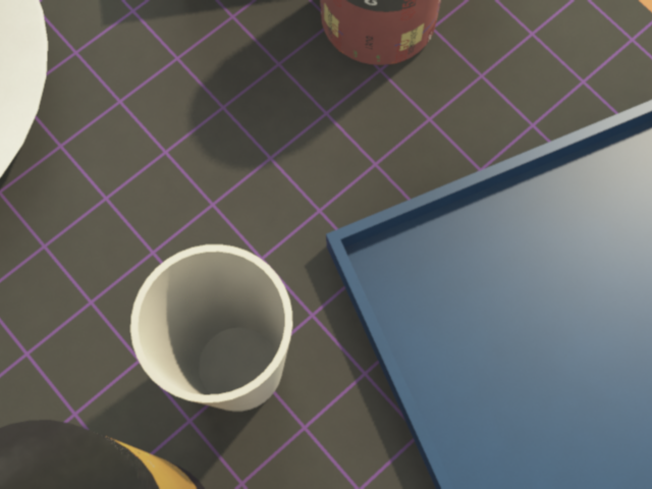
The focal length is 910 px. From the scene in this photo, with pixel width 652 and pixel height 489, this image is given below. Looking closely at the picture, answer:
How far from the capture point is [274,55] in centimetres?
55.5

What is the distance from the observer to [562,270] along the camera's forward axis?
51.0 cm

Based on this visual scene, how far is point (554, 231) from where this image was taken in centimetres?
51.7

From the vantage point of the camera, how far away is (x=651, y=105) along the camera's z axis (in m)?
0.520

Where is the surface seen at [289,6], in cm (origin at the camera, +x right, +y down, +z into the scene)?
(-2.2, -14.8, 56.5)

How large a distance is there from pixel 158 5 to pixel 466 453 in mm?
326

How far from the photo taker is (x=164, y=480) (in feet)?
1.169

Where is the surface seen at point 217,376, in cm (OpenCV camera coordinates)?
(-5.9, 7.1, 49.3)

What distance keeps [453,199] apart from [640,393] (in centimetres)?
14.8

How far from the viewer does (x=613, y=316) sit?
0.502 m

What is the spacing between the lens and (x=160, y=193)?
52.9 centimetres

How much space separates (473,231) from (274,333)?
0.133 meters

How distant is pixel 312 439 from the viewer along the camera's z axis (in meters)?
0.487

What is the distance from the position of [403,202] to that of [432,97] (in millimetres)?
81

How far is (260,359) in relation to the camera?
0.496m

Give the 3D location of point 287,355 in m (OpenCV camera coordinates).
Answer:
(-0.021, 0.061, 0.500)
